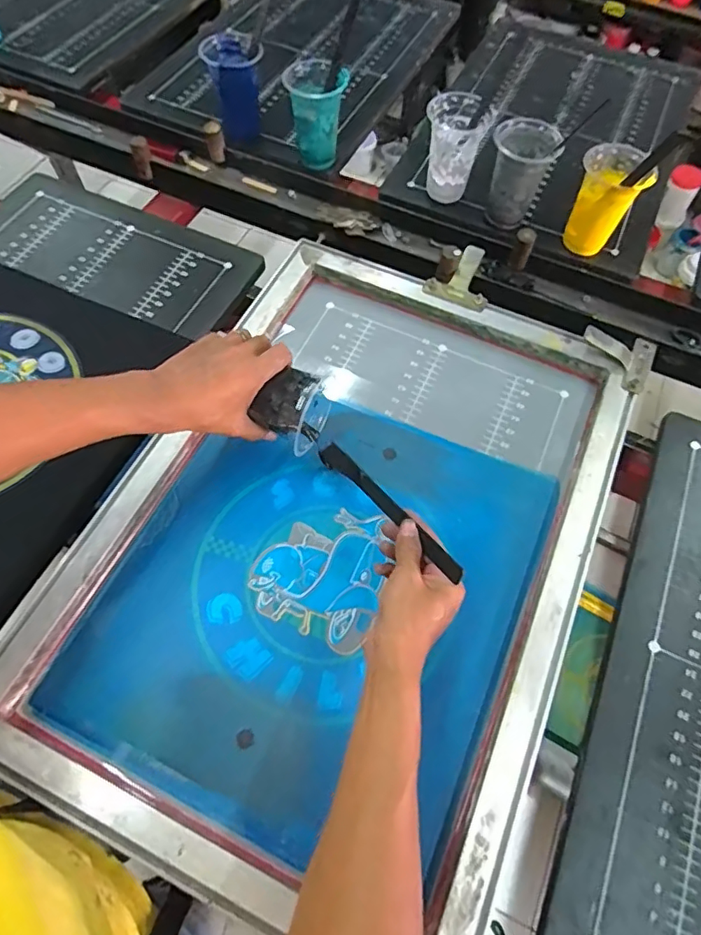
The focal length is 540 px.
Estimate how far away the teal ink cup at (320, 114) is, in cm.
79.9
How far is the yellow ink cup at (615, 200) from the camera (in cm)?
71.1
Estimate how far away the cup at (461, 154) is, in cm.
76.5
